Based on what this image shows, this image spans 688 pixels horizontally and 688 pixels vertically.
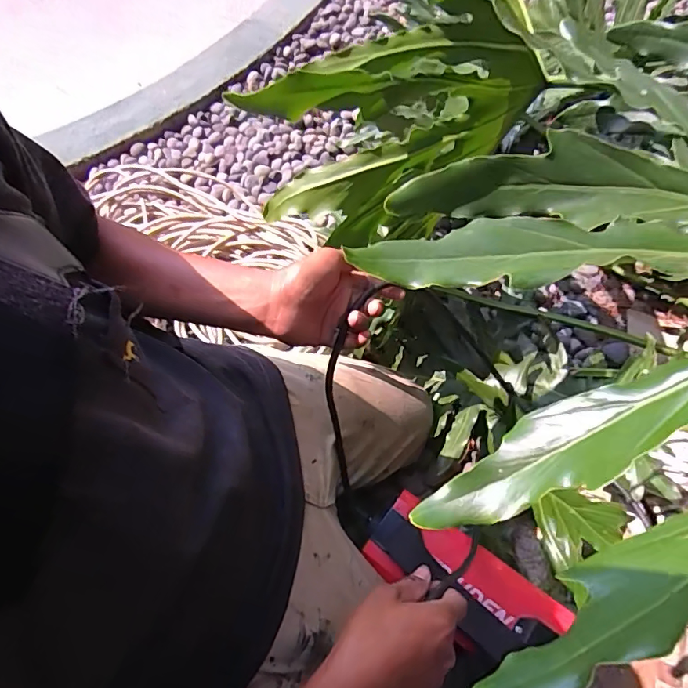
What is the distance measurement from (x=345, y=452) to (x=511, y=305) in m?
0.410

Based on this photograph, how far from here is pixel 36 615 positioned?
0.200 m

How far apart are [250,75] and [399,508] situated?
1.151 meters

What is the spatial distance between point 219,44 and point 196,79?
18.3 cm

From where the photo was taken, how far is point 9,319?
197 mm

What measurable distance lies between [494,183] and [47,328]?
10.00 inches

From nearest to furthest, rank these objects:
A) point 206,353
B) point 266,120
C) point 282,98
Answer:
point 282,98
point 206,353
point 266,120

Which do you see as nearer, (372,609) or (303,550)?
(372,609)

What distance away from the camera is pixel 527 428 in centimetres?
26.9

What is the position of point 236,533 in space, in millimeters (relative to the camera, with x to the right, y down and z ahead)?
(-86, 151, 374)

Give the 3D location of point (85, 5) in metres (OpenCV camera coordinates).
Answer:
(-0.771, -1.006, 1.399)

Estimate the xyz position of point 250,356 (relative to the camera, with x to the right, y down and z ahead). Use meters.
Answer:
(-0.116, 0.015, 0.584)

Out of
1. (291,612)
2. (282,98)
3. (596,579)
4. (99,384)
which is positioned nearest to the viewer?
(596,579)

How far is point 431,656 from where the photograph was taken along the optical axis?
36.7 cm

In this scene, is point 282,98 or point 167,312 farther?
point 167,312

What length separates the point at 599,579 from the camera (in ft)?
0.647

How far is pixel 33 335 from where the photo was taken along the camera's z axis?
0.661 ft

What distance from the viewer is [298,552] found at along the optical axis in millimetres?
508

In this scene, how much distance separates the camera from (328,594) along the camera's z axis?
504mm

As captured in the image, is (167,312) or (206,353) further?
(206,353)

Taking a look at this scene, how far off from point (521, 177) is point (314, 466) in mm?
400

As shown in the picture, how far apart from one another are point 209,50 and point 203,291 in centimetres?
120.1

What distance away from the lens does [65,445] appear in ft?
0.707
